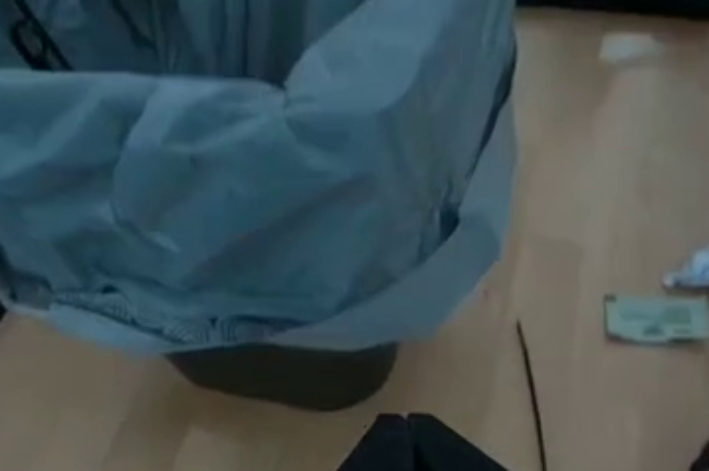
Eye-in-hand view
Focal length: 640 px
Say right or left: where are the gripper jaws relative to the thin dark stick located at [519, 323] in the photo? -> Left.
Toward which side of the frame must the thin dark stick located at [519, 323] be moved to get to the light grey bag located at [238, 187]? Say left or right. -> Left.
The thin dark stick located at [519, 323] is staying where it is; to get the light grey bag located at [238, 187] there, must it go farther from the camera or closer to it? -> Farther.
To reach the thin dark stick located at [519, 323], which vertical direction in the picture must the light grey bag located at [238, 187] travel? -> Down.
